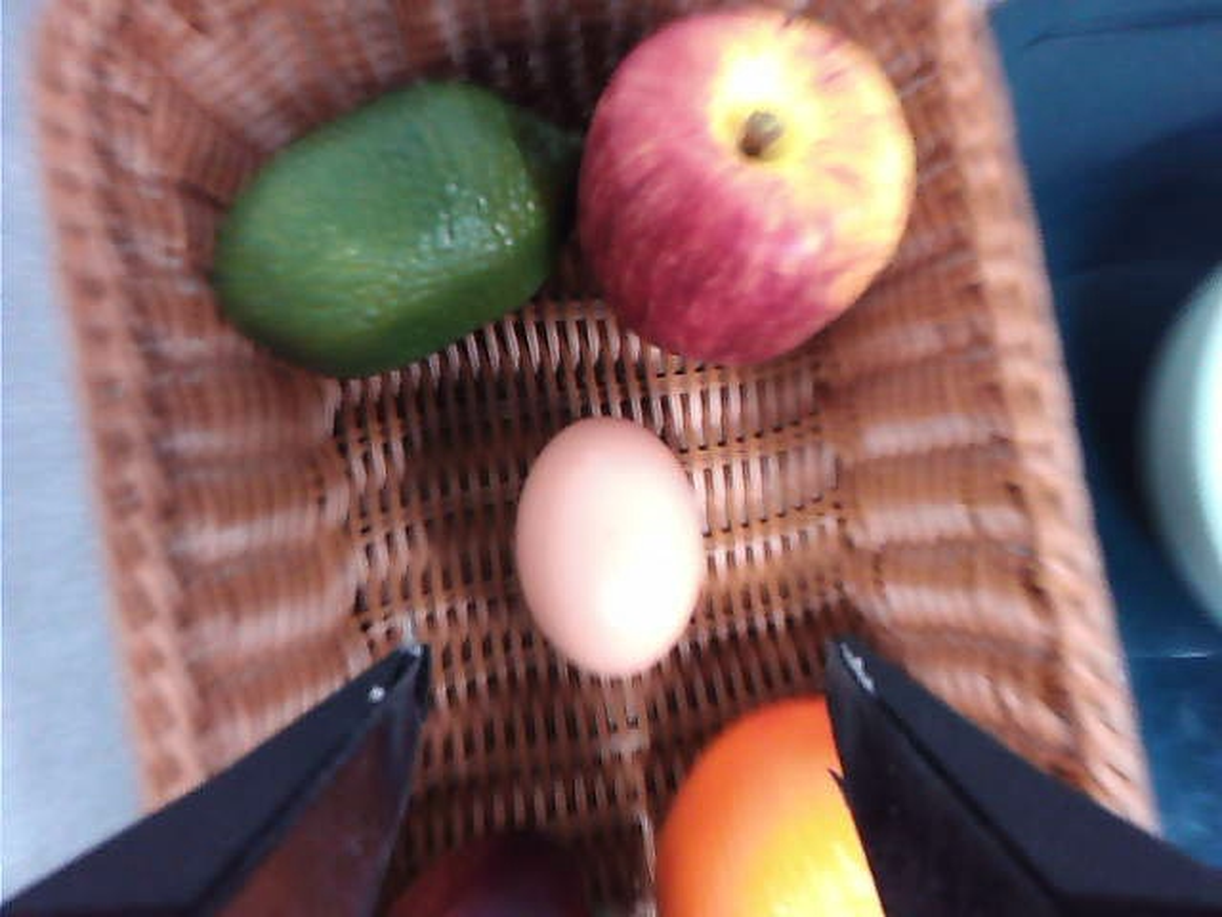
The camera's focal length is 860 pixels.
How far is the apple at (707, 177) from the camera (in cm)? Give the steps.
Real size ~ 6.7 cm
Endpoints: (587, 147), (904, 226)
Size in the image = sqrt((904 - 587)**2 + (226 - 147)**2) = 327 px
Depth = focal length * real size / size in the image = 860 * 6.7 / 327 = 17.6 cm
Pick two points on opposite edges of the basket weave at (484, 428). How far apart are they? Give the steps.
Real size ~ 19.8 cm
Endpoints: (99, 487), (1057, 343)
Size in the image = sqrt((1057 - 99)**2 + (487 - 343)**2) = 969 px
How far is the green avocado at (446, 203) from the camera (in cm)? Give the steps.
Real size ~ 8.7 cm
Endpoints: (227, 316), (575, 137)
Size in the image = sqrt((575 - 227)**2 + (316 - 137)**2) = 391 px
Depth = focal length * real size / size in the image = 860 * 8.7 / 391 = 19.1 cm
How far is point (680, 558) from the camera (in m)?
0.195
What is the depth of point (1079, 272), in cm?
25.1
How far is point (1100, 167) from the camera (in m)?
0.253
